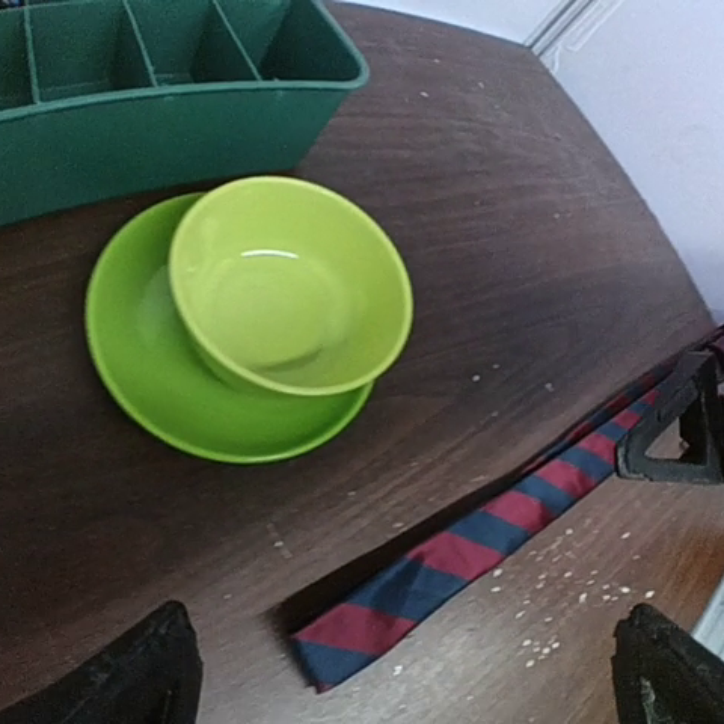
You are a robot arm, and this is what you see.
The camera depth at the dark green divided tray at <65, 104> is 15.5 centimetres.
In the gripper's frame, the lime-green plate at <150, 365> sits relative to its pointing line, up or down, at 0.3 centimetres up.
The lime-green plate at <150, 365> lies to the gripper's left.
Laterally, the lime bowl at <293, 293> lies away from the gripper tips by 6.0 centimetres left.
In its own frame, the gripper should go toward the dark green divided tray at <65, 104> by 14.0 centimetres left and 12.4 centimetres up.
